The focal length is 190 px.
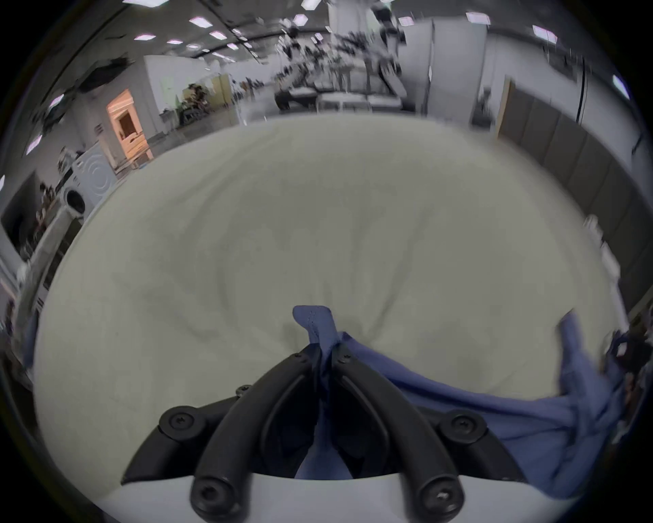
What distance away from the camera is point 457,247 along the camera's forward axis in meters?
0.163

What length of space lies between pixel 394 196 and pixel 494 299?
0.501ft

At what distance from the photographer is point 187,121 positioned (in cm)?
388.1

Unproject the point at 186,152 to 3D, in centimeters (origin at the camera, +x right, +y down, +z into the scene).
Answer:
(-41.4, -32.4, 41.1)

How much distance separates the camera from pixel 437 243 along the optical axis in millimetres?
166

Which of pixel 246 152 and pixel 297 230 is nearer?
pixel 297 230

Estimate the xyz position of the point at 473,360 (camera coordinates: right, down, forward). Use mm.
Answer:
(108, 72, 103)

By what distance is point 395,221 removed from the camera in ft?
0.600

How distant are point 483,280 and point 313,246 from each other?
0.161 meters

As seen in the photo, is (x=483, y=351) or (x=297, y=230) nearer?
(x=483, y=351)

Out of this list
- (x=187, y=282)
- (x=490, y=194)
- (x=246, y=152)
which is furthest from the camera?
(x=246, y=152)

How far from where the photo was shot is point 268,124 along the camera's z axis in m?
0.461

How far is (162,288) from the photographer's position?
0.466ft

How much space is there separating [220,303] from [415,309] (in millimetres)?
149

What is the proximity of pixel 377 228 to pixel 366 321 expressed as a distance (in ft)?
0.295

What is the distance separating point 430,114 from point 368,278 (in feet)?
11.377

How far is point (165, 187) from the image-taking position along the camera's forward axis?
276 millimetres

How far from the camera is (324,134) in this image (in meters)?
0.354

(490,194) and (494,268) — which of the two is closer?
(494,268)

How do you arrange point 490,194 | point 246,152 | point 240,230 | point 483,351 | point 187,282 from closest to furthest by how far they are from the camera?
point 483,351 → point 187,282 → point 240,230 → point 490,194 → point 246,152

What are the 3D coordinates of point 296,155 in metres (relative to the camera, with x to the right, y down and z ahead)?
(-0.050, -0.175, 0.284)

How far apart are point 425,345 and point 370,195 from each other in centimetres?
16.5

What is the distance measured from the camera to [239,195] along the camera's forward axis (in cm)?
22.1
